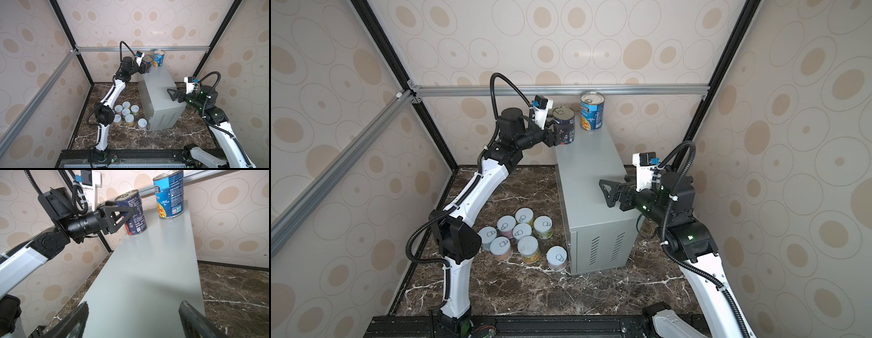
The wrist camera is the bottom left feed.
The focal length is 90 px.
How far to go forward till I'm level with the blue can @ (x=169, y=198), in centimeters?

24.6 centimeters.

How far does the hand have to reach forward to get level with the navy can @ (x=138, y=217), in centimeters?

23.4 centimeters.

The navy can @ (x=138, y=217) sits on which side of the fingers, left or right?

Right.

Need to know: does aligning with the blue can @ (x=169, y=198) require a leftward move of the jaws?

No.

